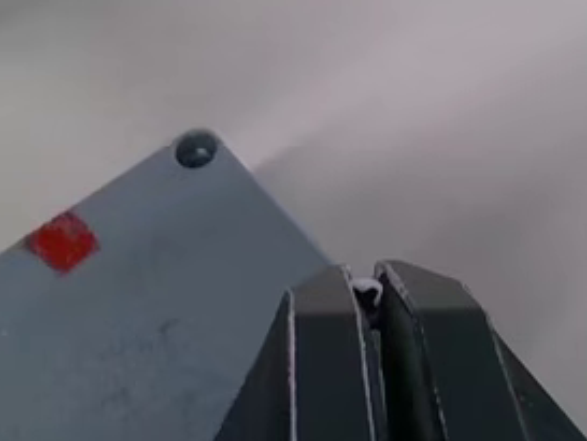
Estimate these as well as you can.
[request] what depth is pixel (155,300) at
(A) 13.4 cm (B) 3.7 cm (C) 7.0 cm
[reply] A
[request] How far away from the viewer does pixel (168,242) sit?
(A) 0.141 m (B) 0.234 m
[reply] A
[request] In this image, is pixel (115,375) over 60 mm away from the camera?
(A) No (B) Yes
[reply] B
